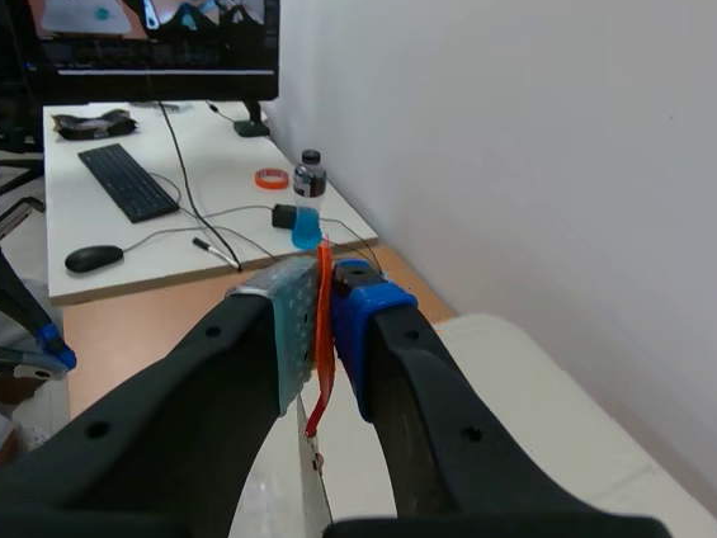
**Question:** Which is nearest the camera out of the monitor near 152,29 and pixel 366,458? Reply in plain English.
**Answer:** Looking at the monitor near 152,29 and pixel 366,458, what sits nearer the lens is pixel 366,458.

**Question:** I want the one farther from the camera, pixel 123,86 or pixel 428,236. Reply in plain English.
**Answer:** Measured from the camera, the farther of pixel 123,86 and pixel 428,236 is pixel 123,86.

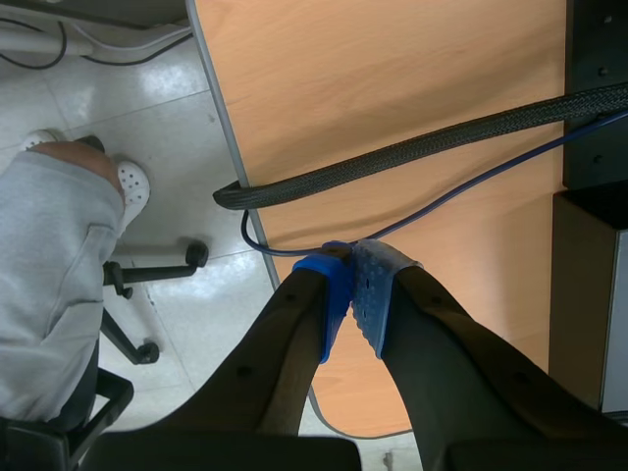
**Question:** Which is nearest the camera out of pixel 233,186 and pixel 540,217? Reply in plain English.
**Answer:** Looking at pixel 233,186 and pixel 540,217, what sits nearer the lens is pixel 540,217.

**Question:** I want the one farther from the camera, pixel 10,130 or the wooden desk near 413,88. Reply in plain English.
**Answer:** Measured from the camera, the farther of pixel 10,130 and the wooden desk near 413,88 is pixel 10,130.

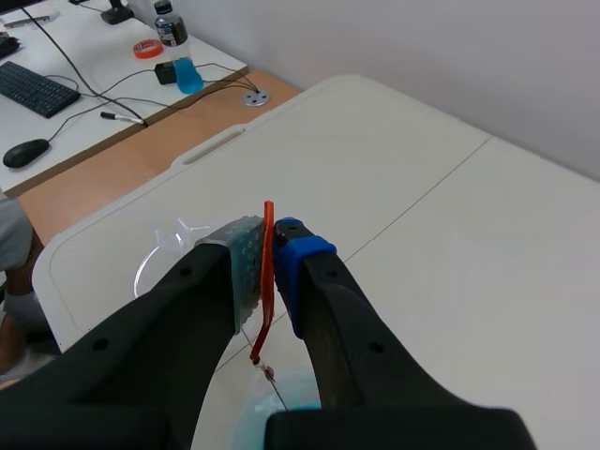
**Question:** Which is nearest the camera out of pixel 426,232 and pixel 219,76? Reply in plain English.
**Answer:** Looking at pixel 426,232 and pixel 219,76, what sits nearer the lens is pixel 426,232.

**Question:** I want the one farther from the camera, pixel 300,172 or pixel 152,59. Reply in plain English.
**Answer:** Measured from the camera, the farther of pixel 300,172 and pixel 152,59 is pixel 152,59.

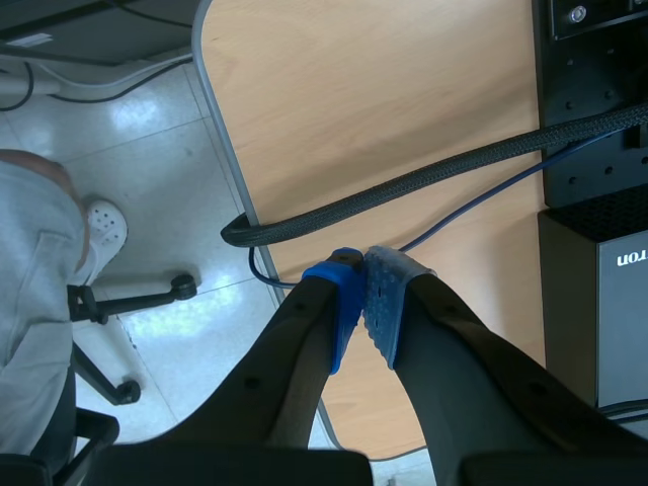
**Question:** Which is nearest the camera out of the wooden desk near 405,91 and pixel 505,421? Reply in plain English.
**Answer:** Looking at the wooden desk near 405,91 and pixel 505,421, what sits nearer the lens is pixel 505,421.

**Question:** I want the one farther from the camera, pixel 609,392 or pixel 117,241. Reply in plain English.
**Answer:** Measured from the camera, the farther of pixel 609,392 and pixel 117,241 is pixel 117,241.

